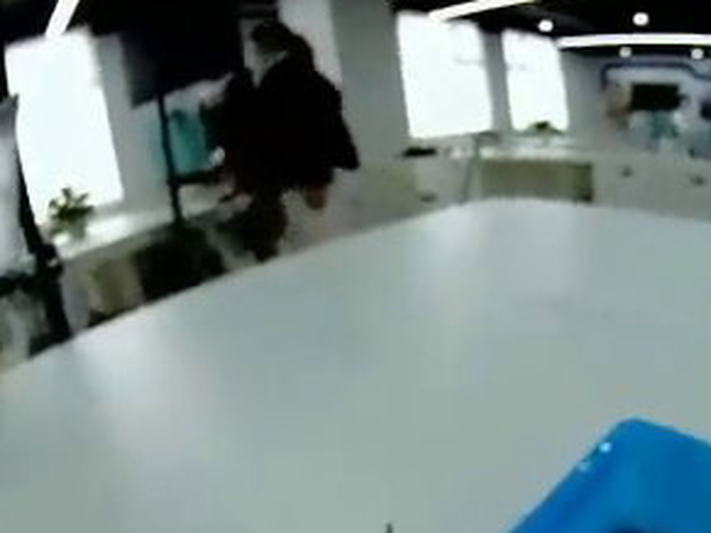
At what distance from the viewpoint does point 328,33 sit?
3.715 metres

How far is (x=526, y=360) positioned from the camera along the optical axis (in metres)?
0.362

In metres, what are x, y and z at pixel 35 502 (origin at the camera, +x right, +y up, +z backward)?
(-0.217, -0.139, -0.271)

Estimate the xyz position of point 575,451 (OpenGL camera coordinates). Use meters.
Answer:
(0.119, -0.095, -0.248)

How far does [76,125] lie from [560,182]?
147.74 inches

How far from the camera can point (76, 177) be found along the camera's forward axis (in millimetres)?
3908

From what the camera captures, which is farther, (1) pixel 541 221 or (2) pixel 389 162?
(2) pixel 389 162

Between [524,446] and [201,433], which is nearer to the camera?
[524,446]

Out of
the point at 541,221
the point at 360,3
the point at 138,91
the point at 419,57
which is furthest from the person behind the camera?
the point at 419,57

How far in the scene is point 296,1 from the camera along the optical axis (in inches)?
152.19

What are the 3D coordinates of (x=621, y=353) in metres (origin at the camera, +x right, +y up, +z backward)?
(0.199, -0.057, -0.350)

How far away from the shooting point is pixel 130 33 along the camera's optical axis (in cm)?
181.7

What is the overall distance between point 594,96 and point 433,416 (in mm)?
6035

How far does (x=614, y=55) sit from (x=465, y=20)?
1667 mm

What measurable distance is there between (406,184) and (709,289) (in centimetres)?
381.2

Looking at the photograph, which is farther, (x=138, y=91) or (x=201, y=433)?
(x=138, y=91)

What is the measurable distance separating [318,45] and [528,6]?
2730 mm

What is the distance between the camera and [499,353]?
379 mm

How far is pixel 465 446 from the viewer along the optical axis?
27.0cm

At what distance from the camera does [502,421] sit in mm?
288

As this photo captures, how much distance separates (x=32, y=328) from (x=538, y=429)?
2076 millimetres

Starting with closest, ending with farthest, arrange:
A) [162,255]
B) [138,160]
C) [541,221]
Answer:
[541,221] < [162,255] < [138,160]

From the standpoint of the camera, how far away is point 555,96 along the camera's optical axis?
5.547 meters
